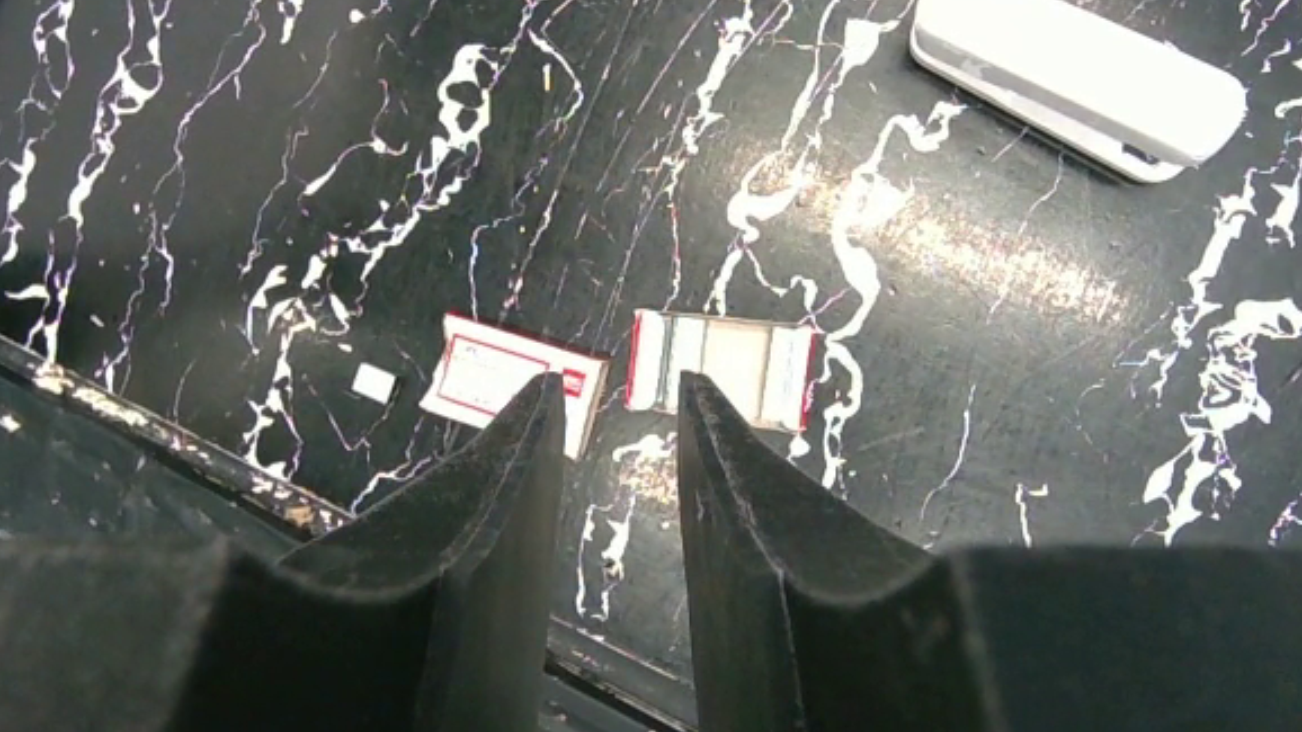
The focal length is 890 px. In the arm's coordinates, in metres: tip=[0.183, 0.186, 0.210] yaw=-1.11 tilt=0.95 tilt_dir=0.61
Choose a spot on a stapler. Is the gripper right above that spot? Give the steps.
Stapler: pixel (1134, 102)
Where the gripper would land: (730, 367)
Offset right in the picture ~ 0.131 m
Offset up in the picture ~ 0.084 m
Picture right, in the arm's axes = (cos(yaw), sin(yaw)) = (cos(-1.11), sin(-1.11)) = (0.445, -0.896)
Picture up, in the arm's axes = (-sin(yaw), cos(yaw)) = (0.896, 0.445)
Move = offset right * picture right + offset up * picture up = 0.131 * (0.445, -0.896) + 0.084 * (0.896, 0.445) = (0.134, -0.080) m
Target = tip + move = (0.183, 0.186) + (0.134, -0.080) = (0.317, 0.106) m
Length of the move = sqrt(0.134**2 + (-0.080)**2) = 0.156 m
Lined up (within 0.02 m)? 0.156 >= 0.02, so no
